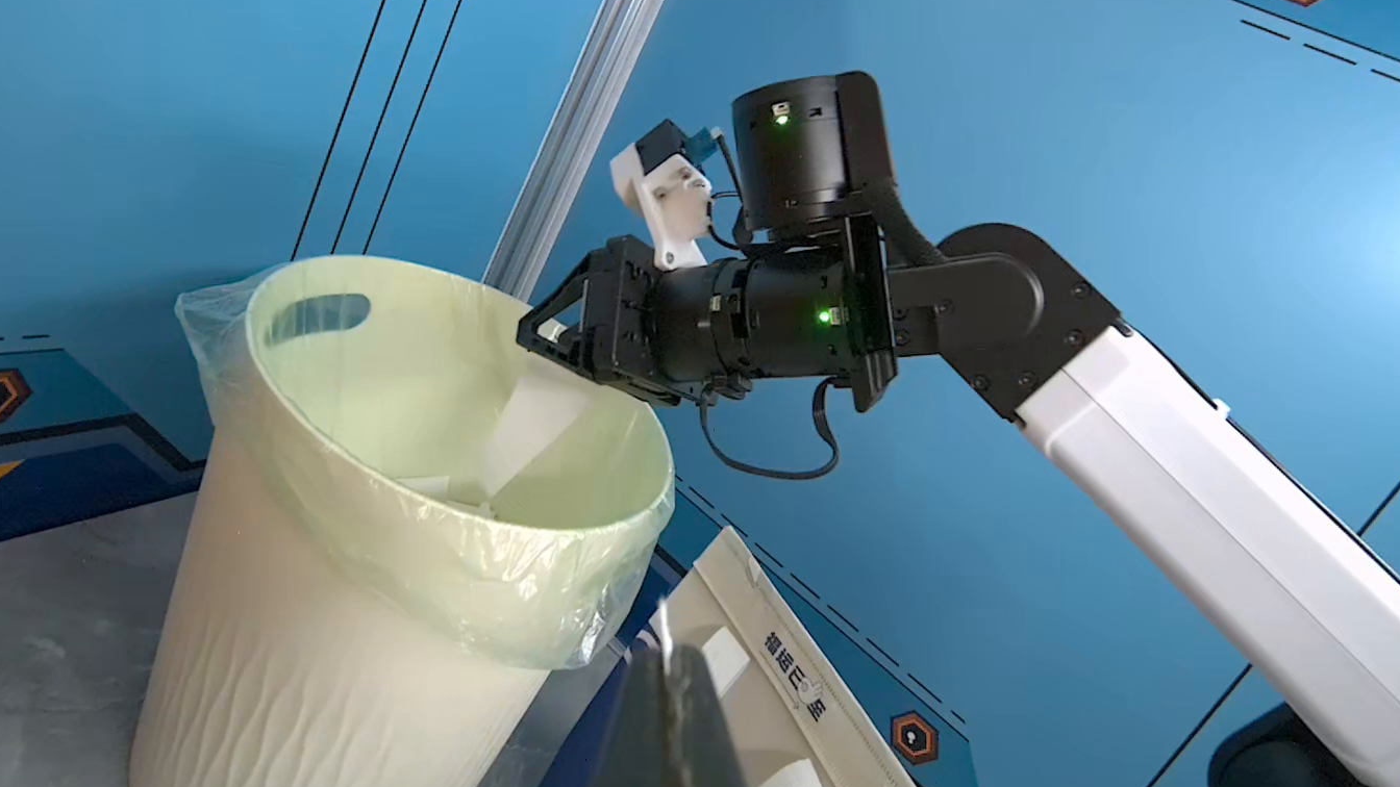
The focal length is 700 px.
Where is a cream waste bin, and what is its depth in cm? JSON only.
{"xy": [377, 615], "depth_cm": 32.2}
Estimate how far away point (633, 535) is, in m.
0.371
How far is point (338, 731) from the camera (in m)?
0.350
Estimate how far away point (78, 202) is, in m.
0.462
